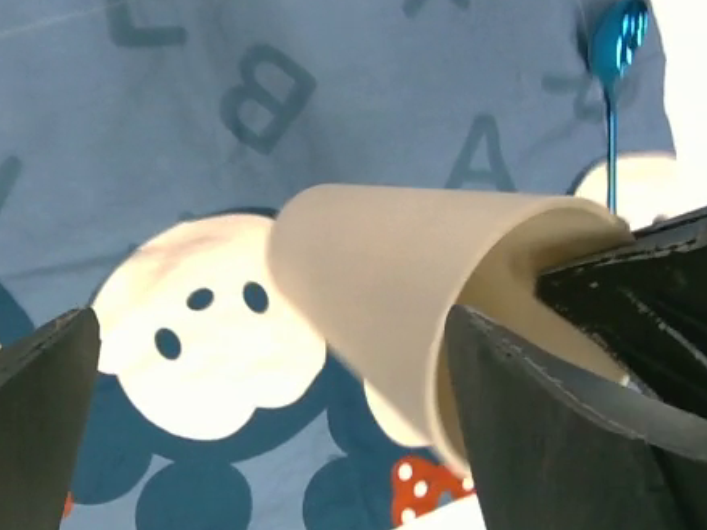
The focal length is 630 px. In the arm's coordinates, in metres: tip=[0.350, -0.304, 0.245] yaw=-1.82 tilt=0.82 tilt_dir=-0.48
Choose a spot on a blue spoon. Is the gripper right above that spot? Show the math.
Blue spoon: at (620, 31)
Going straight down, the gripper lands at: (188, 247)
Offset right in the picture ≈ 0.260 m
Offset up in the picture ≈ 0.125 m
Picture right, in the arm's axes = (cos(yaw), sin(yaw)) = (cos(-1.82), sin(-1.82)) = (-0.247, -0.969)
Picture up, in the arm's axes = (-sin(yaw), cos(yaw)) = (0.969, -0.247)
Move = offset right × picture right + offset up × picture up = 0.260 × (-0.247, -0.969) + 0.125 × (0.969, -0.247) = (0.057, -0.283) m
Target = tip + move = (0.350, -0.304) + (0.057, -0.283) = (0.407, -0.587) m
Distance to move = √(0.057² + (-0.283)²) = 0.289 m
Lined up (within 0.02 m)? 0.289 ≥ 0.02, so no
